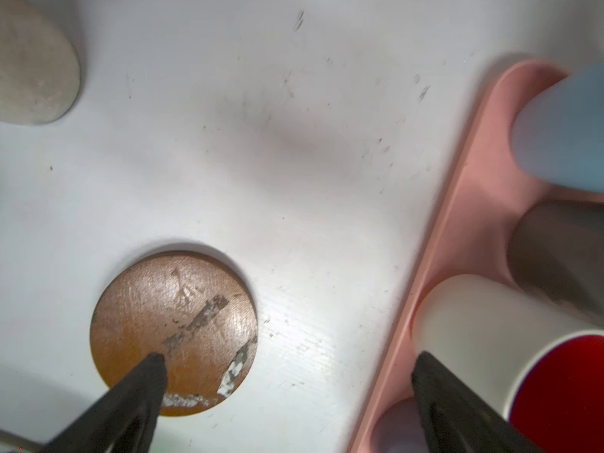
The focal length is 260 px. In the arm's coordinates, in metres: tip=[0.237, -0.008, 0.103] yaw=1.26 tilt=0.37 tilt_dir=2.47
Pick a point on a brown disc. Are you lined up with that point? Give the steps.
Brown disc: pixel (177, 309)
Where the gripper would land: (266, 273)
Offset right in the image ≈ -0.061 m
Offset up in the image ≈ -0.019 m
Image right, in the arm's axes = (cos(yaw), sin(yaw)) = (cos(1.26), sin(1.26)) = (0.306, 0.952)
Image up, in the arm's axes = (-sin(yaw), cos(yaw)) = (-0.952, 0.306)
Move = offset right × image right + offset up × image up = -0.061 × (0.306, 0.952) + (-0.019) × (-0.952, 0.306) = (-0.001, -0.064) m
Target = tip + move = (0.237, -0.008) + (-0.001, -0.064) = (0.236, -0.072) m
Length of the move = √((-0.001)² + (-0.064)²) = 0.064 m
Lined up (within 0.02 m)? 0.064 ≥ 0.02, so no
